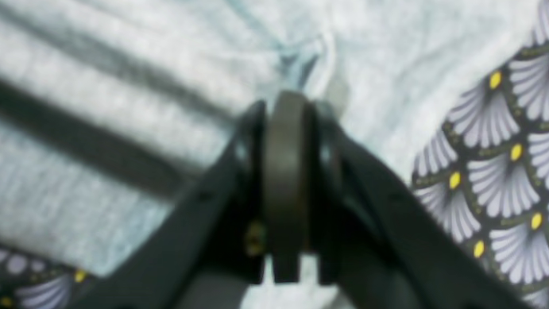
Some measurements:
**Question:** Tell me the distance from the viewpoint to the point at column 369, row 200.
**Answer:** Roughly 3.2 inches

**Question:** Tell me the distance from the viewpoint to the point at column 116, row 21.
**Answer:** Roughly 5.2 inches

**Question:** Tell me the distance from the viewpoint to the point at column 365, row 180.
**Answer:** Roughly 3.4 inches

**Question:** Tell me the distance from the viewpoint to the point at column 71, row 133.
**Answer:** Roughly 5.4 inches

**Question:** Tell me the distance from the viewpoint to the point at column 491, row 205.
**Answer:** Roughly 6.0 inches

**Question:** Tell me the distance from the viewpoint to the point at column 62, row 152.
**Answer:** Roughly 5.4 inches

